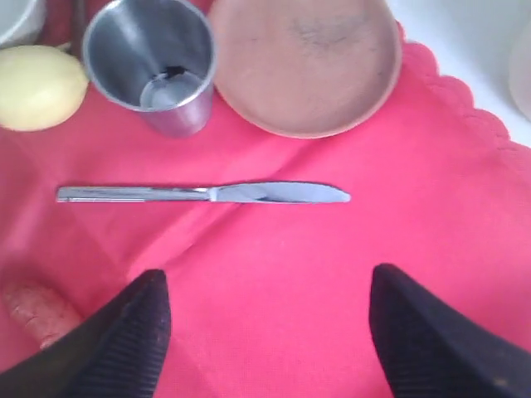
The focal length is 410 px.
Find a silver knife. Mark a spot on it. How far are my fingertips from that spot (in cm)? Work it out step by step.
Where the fingertips would meet: pixel (269, 297), depth ≈ 12.0 cm
Silver knife: pixel (202, 195), depth ≈ 30.5 cm
Ahead = object depth - fingertip depth = 30.5 - 12.0 = 18.5 cm
Right of the fingertips ≈ -4.7 cm
Down from the fingertips ≈ -2.5 cm
Straight-line distance = sqrt(ahead^2 + right^2 + down^2) = sqrt(18.5^2 + (-4.7)^2 + (-2.5)^2) = 19.3 cm
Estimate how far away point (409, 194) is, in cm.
31.0
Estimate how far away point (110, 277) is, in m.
0.291
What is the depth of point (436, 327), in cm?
8.5
